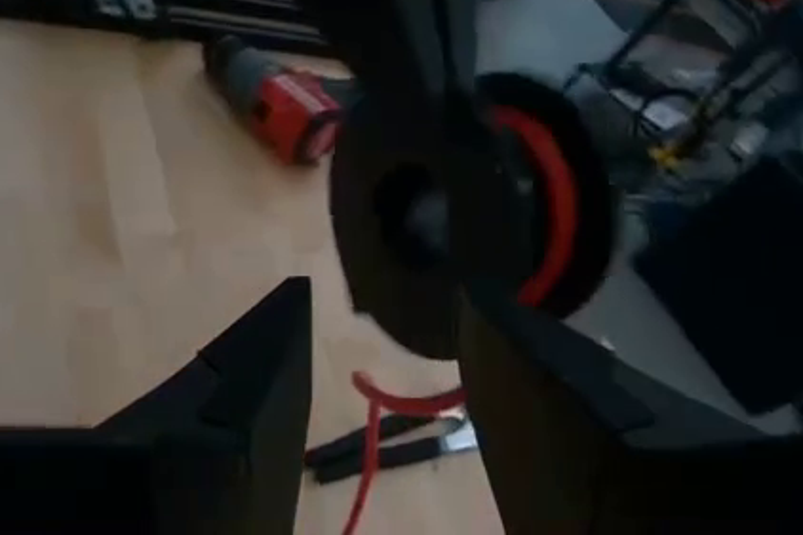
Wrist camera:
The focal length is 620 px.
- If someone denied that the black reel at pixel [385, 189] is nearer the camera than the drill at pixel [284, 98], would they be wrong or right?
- Wrong.
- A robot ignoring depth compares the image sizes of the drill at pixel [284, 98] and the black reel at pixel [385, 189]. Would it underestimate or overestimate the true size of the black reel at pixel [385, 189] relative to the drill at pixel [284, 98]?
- Overestimate.
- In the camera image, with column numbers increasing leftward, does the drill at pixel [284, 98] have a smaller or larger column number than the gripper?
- Larger.
